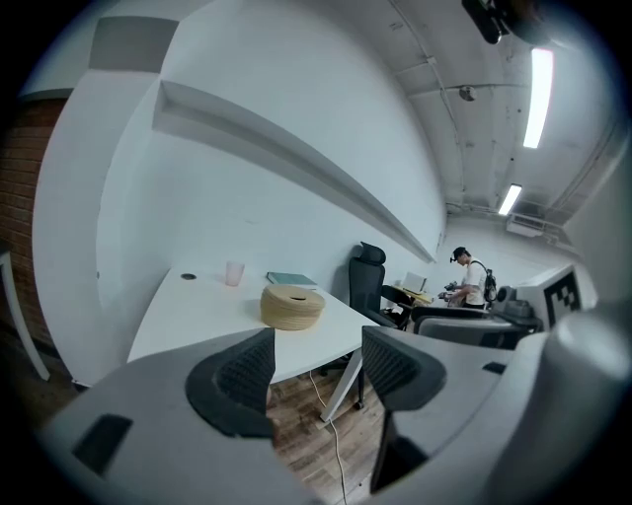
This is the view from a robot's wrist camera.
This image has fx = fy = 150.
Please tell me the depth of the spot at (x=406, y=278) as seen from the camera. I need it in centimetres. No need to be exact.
Approximately 201cm.
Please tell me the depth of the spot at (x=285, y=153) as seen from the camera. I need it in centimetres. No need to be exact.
Approximately 73cm.
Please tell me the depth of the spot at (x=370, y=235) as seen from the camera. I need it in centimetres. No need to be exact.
Approximately 142cm.
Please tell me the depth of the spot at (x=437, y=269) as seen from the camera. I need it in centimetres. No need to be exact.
Approximately 389cm.
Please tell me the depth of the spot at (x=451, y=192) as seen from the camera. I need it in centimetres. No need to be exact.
Approximately 296cm.
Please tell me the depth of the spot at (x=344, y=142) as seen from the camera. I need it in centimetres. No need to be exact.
Approximately 77cm.
